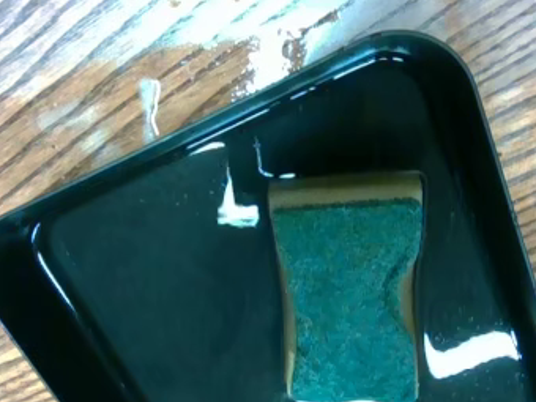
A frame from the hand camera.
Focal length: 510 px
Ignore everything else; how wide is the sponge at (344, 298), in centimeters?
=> approximately 4.8cm
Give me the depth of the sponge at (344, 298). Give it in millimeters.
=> approximately 193mm
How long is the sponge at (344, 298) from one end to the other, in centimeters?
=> approximately 9.0cm
